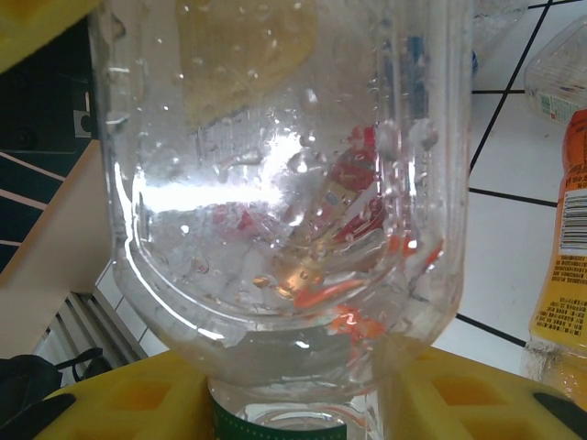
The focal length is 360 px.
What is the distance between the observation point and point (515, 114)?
0.301m

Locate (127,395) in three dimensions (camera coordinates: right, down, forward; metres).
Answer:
(-0.032, 0.033, 0.069)

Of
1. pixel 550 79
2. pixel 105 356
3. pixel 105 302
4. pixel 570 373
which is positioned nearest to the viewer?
pixel 570 373

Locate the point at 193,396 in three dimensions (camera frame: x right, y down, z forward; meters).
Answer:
(-0.018, 0.031, 0.065)

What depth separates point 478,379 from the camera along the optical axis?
6.8cm

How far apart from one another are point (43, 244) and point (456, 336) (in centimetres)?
64.9

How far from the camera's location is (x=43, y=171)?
58.8 centimetres

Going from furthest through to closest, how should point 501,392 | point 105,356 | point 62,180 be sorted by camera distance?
point 62,180, point 105,356, point 501,392

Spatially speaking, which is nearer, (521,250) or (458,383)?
(458,383)

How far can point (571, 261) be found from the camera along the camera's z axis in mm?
176

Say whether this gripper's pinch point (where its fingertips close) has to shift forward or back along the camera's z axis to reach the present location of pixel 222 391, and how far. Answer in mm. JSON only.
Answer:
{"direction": "back", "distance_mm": 29}

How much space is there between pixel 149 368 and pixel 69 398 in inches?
0.57

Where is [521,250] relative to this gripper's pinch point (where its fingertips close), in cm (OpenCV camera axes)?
(15.8, -1.6, 15.9)

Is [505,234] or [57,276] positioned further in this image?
[57,276]

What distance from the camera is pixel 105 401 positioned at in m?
0.062

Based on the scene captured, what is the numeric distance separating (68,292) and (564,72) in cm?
76.5

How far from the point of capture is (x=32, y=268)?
609 mm

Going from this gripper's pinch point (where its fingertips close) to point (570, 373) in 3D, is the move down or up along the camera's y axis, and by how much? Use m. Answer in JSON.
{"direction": "down", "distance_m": 0.050}

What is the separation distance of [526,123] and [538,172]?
1.96 inches

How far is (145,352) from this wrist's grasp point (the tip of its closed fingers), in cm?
42.3

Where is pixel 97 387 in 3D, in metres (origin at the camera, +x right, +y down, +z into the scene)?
(-0.036, 0.030, 0.066)

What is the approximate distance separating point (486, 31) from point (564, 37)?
9.7 cm

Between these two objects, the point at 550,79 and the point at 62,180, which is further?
the point at 62,180

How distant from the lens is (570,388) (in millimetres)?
200

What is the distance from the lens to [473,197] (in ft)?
0.954

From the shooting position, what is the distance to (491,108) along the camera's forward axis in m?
0.317
